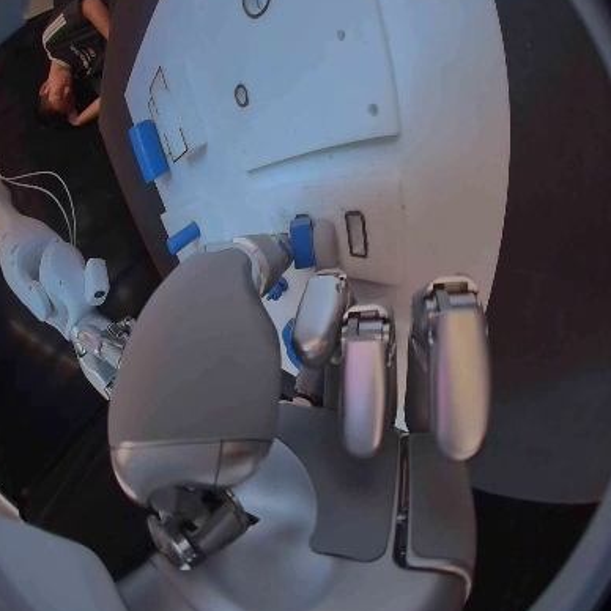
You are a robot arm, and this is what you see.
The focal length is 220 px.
[request] How far back from the lens is the surface at (325, 252) in cm?
[reply] Roughly 12 cm.
[request] Compute the norm of the vector from the surface at (139, 290) to the surface at (325, 252). Use cm.
[reply] About 116 cm, straight-line.
[request] If I drew a straight line from the surface at (432, 200) to the surface at (399, 303), how long would it be in cm?
[reply] Around 6 cm.
[request] Out of the surface at (381, 70) and the surface at (301, 259), which one is the farther away?
[reply] the surface at (301, 259)
[request] Using depth, how far is the surface at (381, 70) from the surface at (301, 259) in cm?
[reply] Around 9 cm, point to point.
[request] depth of the surface at (392, 229)
Use cm.
[reply] Around 10 cm.
[request] Looking at this photo, is the surface at (399, 303) or the surface at (139, 290) farther from where the picture was taken?
[reply] The more distant is the surface at (139, 290).
[request] What depth does the camera see the surface at (432, 200) at in cm?
[reply] Around 9 cm.
